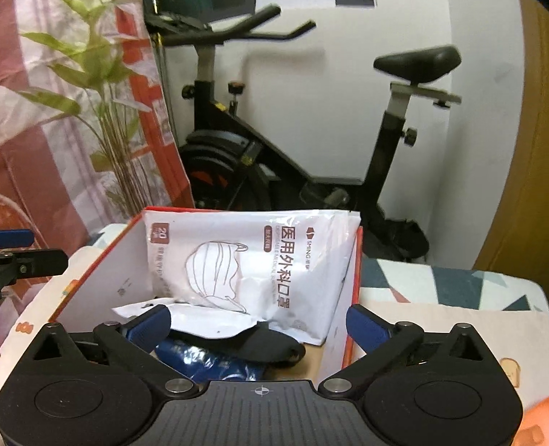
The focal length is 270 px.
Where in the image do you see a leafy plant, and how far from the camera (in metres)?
[101,109], 0.519 metres

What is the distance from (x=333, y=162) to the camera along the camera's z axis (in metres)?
1.08

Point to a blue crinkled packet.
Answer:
(213,362)

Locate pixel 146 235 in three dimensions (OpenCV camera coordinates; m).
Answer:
(-0.178, 0.015, 0.348)

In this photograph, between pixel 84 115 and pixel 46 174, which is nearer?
pixel 46 174

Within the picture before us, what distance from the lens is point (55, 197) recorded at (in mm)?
449

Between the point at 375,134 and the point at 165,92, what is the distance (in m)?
0.88

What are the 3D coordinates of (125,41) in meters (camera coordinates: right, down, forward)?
(-0.381, -0.496, 0.517)

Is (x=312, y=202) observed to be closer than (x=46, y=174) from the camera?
No

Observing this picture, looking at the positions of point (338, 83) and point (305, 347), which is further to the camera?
point (338, 83)

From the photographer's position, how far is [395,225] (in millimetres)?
1096

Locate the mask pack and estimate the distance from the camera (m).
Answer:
[257,265], 0.304 m

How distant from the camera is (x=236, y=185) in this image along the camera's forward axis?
0.92 metres

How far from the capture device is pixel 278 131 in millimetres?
1080

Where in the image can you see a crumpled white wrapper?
(200,317)

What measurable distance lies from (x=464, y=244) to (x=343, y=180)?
17.27 inches

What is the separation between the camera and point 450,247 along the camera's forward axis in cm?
76.1

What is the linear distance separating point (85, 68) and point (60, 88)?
86 mm

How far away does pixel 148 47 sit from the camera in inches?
23.43

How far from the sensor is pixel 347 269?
289 millimetres

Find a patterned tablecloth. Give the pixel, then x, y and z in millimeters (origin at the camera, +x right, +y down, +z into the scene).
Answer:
(453, 283), at (294, 92, 364)

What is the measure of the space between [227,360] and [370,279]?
25.7cm
